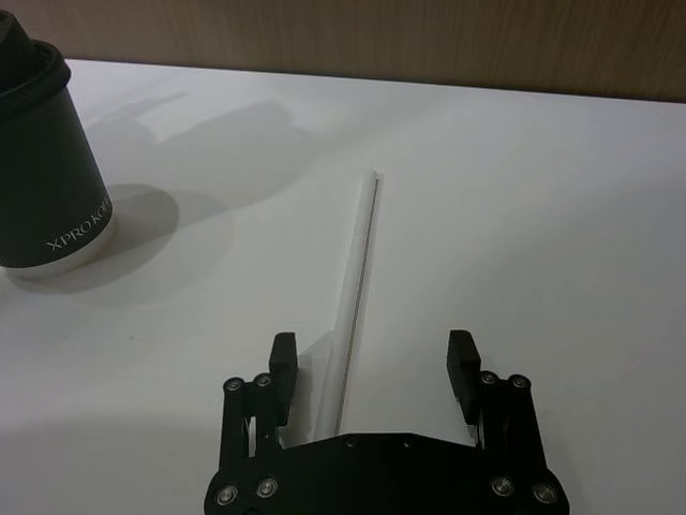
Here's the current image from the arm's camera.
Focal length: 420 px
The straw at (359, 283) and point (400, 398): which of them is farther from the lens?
straw at (359, 283)
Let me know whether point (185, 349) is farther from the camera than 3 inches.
Yes.
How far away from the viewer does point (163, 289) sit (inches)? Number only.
8.6
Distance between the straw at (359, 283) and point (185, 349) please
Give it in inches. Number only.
3.5
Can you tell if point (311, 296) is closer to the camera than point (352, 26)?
Yes.
